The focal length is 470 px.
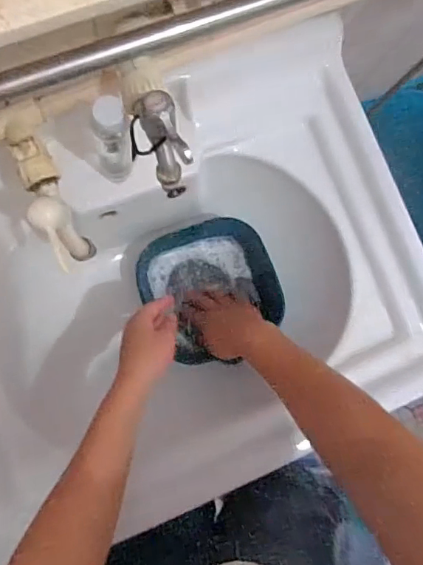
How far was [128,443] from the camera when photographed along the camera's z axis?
45.2cm

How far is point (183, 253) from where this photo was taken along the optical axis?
2.217ft

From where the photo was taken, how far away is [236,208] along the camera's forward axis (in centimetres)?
67.8

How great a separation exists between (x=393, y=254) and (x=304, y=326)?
0.516ft

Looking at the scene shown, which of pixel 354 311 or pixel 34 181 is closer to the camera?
pixel 34 181

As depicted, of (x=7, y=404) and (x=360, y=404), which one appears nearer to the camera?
(x=360, y=404)

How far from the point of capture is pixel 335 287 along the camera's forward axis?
2.072ft

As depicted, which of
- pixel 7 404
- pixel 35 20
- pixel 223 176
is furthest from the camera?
pixel 223 176

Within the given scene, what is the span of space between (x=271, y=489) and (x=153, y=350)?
19.5cm

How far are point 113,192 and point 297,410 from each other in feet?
1.206

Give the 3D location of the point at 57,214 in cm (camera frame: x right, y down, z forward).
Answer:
(-13.7, -6.2, 40.2)

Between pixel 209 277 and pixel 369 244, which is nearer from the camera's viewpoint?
pixel 369 244

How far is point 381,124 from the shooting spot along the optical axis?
45.27 inches

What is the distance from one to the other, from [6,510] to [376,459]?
0.375 meters

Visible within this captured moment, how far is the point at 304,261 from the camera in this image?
65.2 centimetres

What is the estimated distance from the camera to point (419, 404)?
1472 millimetres

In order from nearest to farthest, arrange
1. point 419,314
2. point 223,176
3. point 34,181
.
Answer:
point 34,181, point 419,314, point 223,176

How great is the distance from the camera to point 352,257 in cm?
60.8

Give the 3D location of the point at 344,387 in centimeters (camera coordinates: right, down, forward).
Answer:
(12.0, 9.2, 44.9)

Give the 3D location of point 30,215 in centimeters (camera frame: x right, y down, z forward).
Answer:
(-15.6, -5.9, 38.9)

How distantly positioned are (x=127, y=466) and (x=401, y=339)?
1.196 feet

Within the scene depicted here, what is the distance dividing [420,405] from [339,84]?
1164 mm

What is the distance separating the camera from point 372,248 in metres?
0.600
